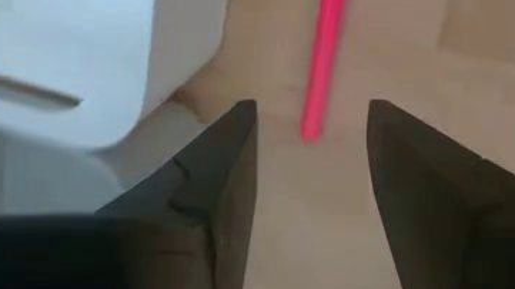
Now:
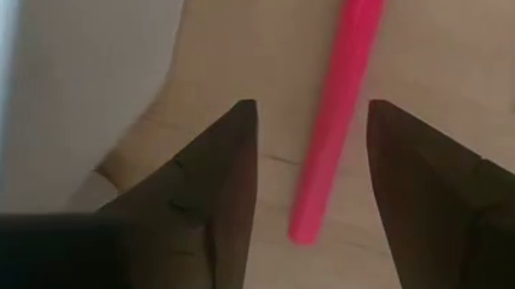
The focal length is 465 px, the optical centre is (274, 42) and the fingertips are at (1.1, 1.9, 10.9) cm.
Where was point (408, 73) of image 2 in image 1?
[369, 27]
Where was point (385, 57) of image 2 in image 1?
[354, 19]
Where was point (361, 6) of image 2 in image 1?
out of view
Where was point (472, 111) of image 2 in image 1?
[412, 49]
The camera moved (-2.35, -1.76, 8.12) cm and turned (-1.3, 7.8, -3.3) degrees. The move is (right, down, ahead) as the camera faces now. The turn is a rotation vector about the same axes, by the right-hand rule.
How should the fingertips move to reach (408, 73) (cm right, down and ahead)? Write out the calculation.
Same point in image 1: (369, 27)
Lens distortion: small
With the camera's turn undone = (369, 27) rotated by (1.3, -7.8, 3.3) degrees = (306, 20)
Shift in x = 306 - 408 = -102 px
Pixels from centre = 306 - 274 = 32 px
Depth = (focal length * move right - pixels from centre * move ahead) / shift = (465 * (-2.35) - 32 * 8.12) / (-102) = (-1092.75 - 259.84) / (-102) = -1352.59 / (-102) = 13.3 cm
Right of the camera = (x - centre x) * depth / focal length = (408 - 274) * 13.3 / 465 = 3.8 cm
Down from the camera = (y - centre y) * depth / focal length = (73 - 42) * 13.3 / 465 = 0.9 cm
Offset = (right, down, depth) - fingertips = (3.8, 0.9, 13.3) - (1.1, 1.9, 10.9) = (2.7, -1.0, 2.4) cm
Between the fingers? no
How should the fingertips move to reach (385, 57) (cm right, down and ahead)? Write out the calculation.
Same point in image 1: (354, 19)
Lens distortion: small
With the camera's turn undone = (354, 19) rotated by (1.3, -7.8, 3.3) degrees = (291, 12)
Shift in x = 291 - 385 = -94 px
Pixels from centre = 291 - 274 = 17 px
Depth = (focal length * move right - pixels from centre * move ahead) / shift = (465 * (-2.35) - 17 * 8.12) / (-94) = (-1092.75 - 138.04) / (-94) = -1230.79 / (-94) = 13.1 cm
Right of the camera = (x - centre x) * depth / focal length = (385 - 274) * 13.1 / 465 = 3.1 cm
Down from the camera = (y - centre y) * depth / focal length = (57 - 42) * 13.1 / 465 = 0.4 cm
Offset = (right, down, depth) - fingertips = (3.1, 0.4, 13.1) - (1.1, 1.9, 10.9) = (2.0, -1.5, 2.2) cm
Between the fingers? no
